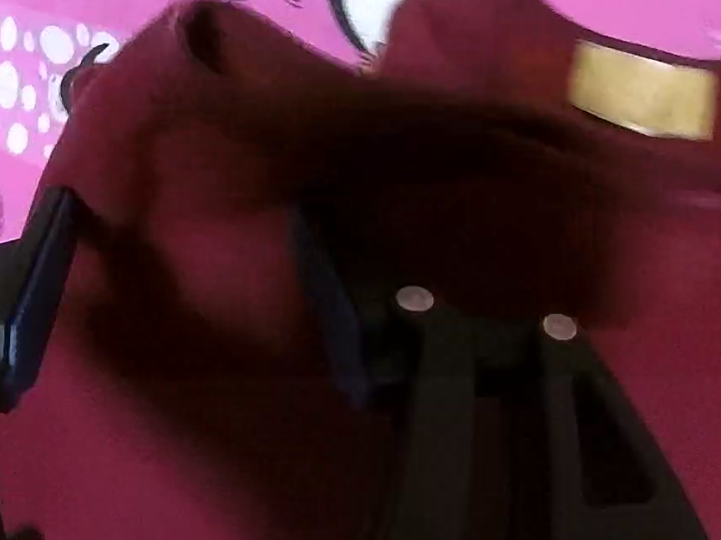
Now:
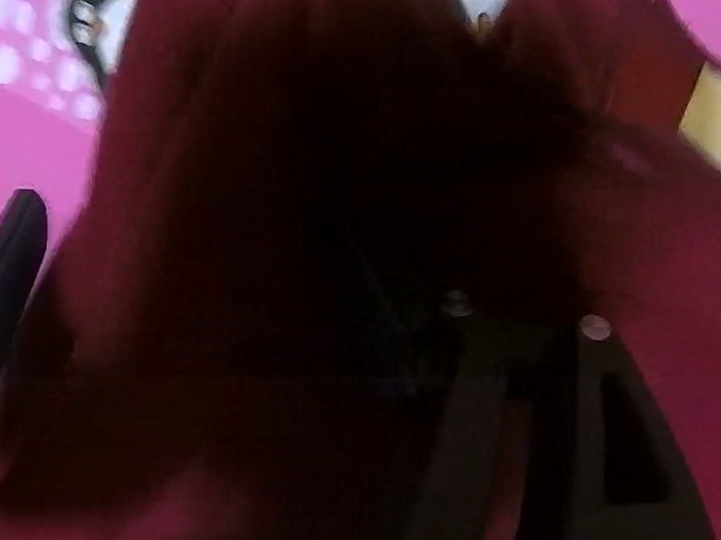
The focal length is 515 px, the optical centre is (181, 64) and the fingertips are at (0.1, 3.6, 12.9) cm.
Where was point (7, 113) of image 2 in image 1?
[21, 177]
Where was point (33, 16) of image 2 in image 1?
[36, 96]
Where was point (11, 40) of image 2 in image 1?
[20, 118]
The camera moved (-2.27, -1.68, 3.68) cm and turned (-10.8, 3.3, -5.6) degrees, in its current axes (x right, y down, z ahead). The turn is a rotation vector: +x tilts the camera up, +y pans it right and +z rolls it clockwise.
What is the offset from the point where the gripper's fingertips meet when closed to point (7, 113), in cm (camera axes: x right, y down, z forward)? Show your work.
Match in image 1: (21, 177)
Lens distortion: too large to triangulate
Depth by eye ≈ 18.3 cm
Right of the camera ≈ -6.5 cm
Down from the camera ≈ 1.8 cm
Offset = (right, down, depth) - fingertips = (-6.5, 1.8, 18.3) - (0.1, 3.6, 12.9) = (-6.6, -1.8, 5.4) cm
Between the fingers? no
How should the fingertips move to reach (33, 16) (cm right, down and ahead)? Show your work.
Match in image 1: (36, 96)
Lens distortion: too large to triangulate
Depth by eye ≈ 18.1 cm
Right of the camera ≈ -5.4 cm
Down from the camera ≈ -1.8 cm
Offset = (right, down, depth) - fingertips = (-5.4, -1.8, 18.1) - (0.1, 3.6, 12.9) = (-5.5, -5.4, 5.2) cm
Between the fingers? no
